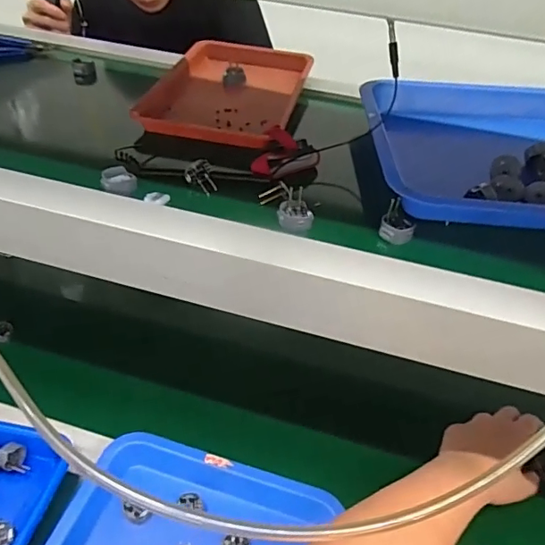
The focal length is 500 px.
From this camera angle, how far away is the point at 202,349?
809mm

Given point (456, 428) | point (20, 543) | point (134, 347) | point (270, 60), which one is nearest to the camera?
point (20, 543)

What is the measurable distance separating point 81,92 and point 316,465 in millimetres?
913

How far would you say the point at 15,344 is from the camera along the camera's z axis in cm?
68.6

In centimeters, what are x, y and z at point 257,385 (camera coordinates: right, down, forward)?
(-2.4, 18.7, 82.9)

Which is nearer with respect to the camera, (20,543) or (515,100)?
(20,543)

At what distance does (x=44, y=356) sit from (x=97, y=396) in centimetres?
10.7

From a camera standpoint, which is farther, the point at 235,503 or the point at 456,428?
the point at 456,428

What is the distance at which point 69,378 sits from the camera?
0.633m

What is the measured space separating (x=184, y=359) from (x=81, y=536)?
1.140 feet

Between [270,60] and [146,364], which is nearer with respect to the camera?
[270,60]

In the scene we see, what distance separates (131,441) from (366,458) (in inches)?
10.49

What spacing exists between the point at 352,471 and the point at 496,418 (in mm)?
174

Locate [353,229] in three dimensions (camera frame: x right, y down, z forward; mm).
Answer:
(67, -36, 413)

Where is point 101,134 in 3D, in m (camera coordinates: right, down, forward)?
(-0.387, -0.313, 1.137)

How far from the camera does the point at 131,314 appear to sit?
0.776 meters

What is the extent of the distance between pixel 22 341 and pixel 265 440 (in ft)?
1.224

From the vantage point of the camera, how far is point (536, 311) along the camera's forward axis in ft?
1.122

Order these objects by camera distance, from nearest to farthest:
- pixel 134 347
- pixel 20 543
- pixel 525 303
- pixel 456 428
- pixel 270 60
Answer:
1. pixel 525 303
2. pixel 20 543
3. pixel 456 428
4. pixel 270 60
5. pixel 134 347

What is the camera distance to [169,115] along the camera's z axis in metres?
0.545

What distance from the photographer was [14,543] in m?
0.461

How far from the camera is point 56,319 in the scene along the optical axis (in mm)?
728

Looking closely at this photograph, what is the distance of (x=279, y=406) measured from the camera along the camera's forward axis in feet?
2.727
